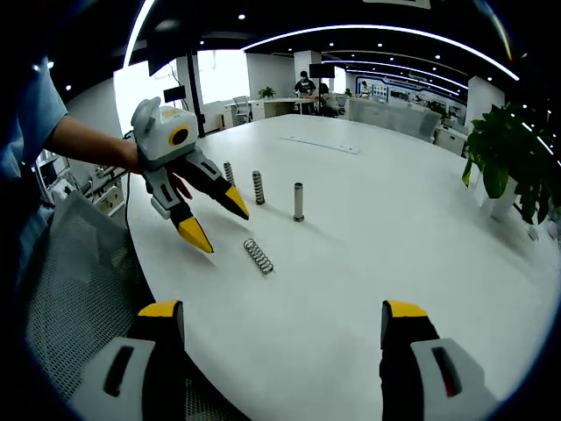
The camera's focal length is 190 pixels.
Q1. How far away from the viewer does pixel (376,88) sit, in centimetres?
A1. The camera is 486.7 centimetres from pixel (376,88).

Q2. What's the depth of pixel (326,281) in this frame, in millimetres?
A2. The depth is 190 millimetres.

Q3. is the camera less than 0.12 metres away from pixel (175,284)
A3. no

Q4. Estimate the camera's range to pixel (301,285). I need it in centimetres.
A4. That's 19.0 centimetres.

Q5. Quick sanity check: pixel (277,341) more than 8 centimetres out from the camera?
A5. yes

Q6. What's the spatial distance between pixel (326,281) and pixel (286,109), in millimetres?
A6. Straight line: 4409 millimetres.

